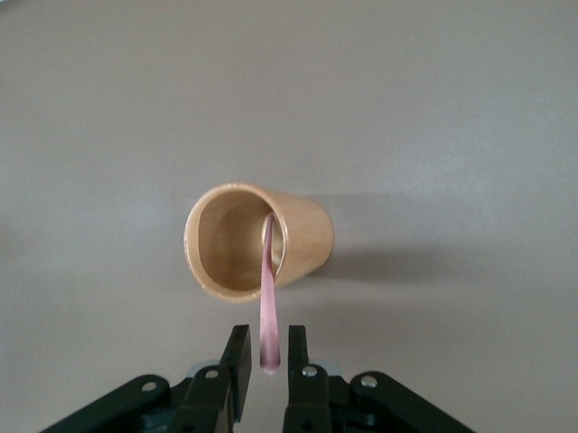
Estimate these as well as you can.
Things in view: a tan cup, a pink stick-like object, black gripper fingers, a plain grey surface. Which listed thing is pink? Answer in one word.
Stick

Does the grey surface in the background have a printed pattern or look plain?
The grey surface looks plain, with no printed pattern.

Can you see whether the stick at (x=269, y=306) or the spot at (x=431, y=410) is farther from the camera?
The stick at (x=269, y=306) is farther.

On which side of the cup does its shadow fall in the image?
The cup's shadow falls to its right.

